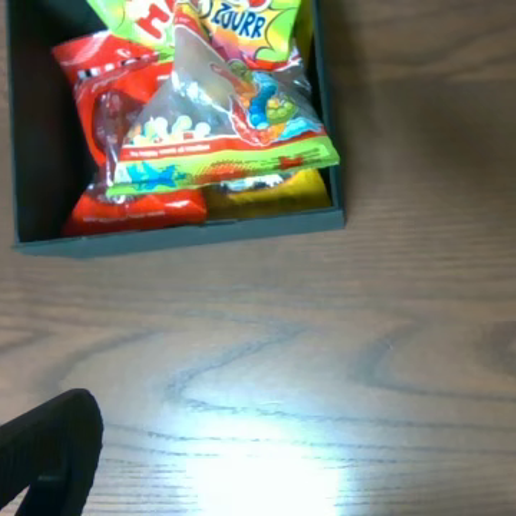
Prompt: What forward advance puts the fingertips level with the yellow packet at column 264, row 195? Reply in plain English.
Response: 22.8 centimetres from the fingertips.

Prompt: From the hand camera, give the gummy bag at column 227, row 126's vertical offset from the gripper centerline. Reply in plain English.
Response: Nudge it 3.0 centimetres up.

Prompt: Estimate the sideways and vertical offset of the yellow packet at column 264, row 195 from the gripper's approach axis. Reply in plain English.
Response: Move 3.8 centimetres to the left and 2.1 centimetres down.

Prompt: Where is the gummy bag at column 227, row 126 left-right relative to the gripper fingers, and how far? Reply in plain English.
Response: Close to 5.2 centimetres to the left.

